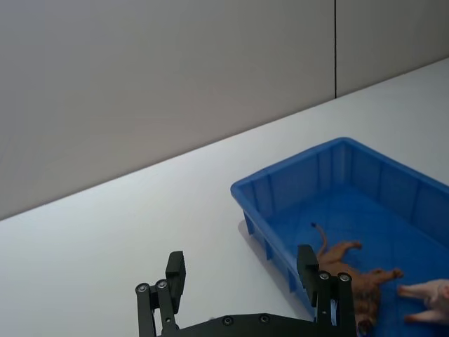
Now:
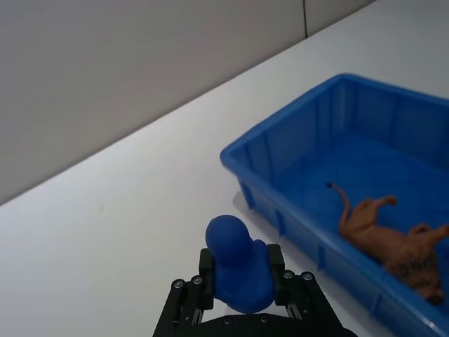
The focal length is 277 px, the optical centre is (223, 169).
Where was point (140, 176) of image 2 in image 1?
[168, 194]
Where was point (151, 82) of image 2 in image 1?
[192, 120]
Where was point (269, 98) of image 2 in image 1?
[285, 147]
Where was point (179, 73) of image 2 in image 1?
[217, 116]
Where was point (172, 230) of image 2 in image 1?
[183, 240]
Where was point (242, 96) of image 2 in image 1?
[263, 142]
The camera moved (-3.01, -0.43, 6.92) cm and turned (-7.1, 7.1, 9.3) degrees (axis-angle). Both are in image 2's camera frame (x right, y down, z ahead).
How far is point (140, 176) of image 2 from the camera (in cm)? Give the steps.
Match in image 1: (168, 194)
Lens distortion: small
Corrected for the turn = (168, 194) rotated by (7.1, -7.1, -9.3) degrees = (134, 172)
Disparity in x = 134 - 140 = -6 px, too small to triangulate
Depth by eye: about 32.8 cm
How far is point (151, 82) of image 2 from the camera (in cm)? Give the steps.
Match in image 1: (192, 120)
Lens distortion: small
Corrected for the turn = (192, 120) rotated by (7.1, -7.1, -9.3) degrees = (144, 91)
Disparity in y = 91 - 82 = 9 px, too small to triangulate
Depth by eye: about 43.5 cm
